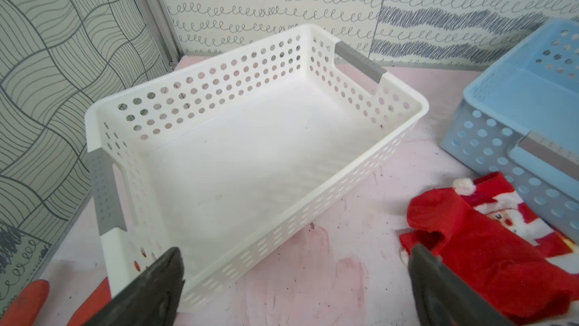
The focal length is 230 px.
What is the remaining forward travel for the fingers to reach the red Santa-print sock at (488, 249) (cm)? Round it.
7 cm
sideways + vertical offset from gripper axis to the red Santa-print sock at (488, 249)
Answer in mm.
right: 167 mm; down: 89 mm
